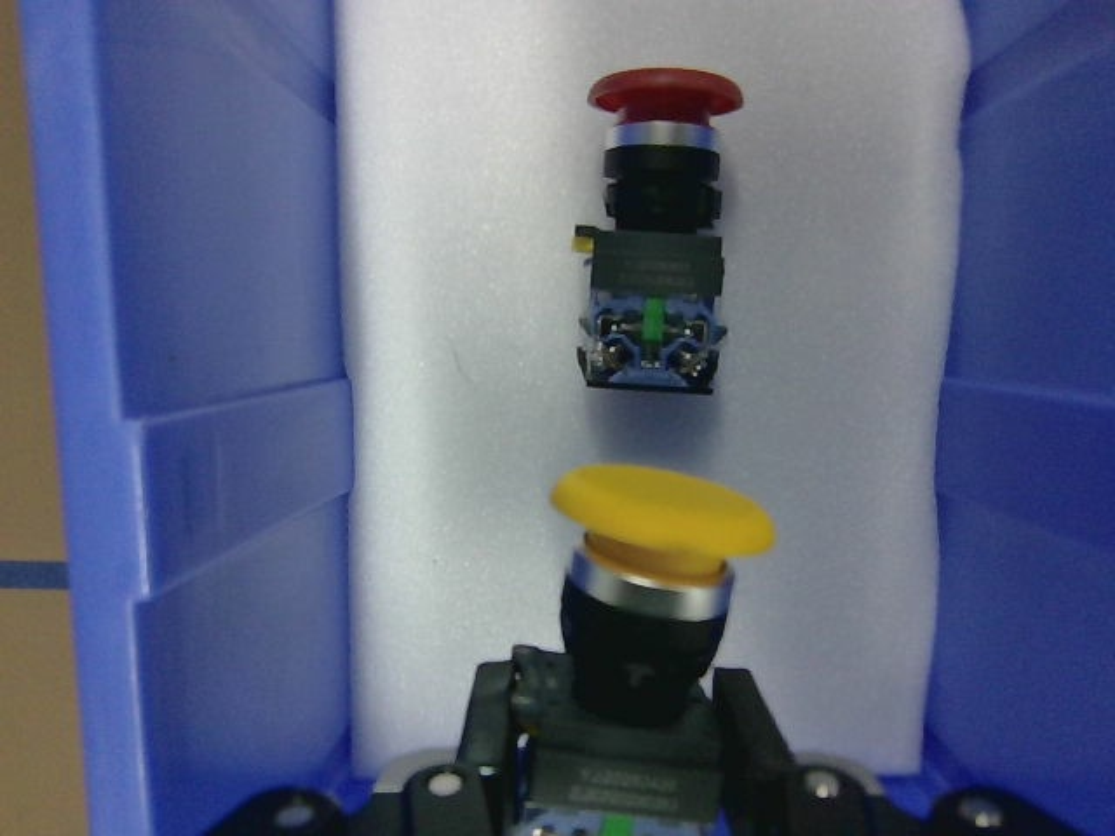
Prompt: how far away is the yellow-capped button at pixel (683, 523) from the camera in this shot
I need it in cm. A rough figure will do.
Response: Looking through the camera, the yellow-capped button at pixel (683, 523) is about 14 centimetres away.

Prompt: how long the yellow-capped button at pixel (683, 523) in real life
I need it in cm. A rough figure will do.
Response: Tip to tip, the yellow-capped button at pixel (683, 523) measures about 4 centimetres.

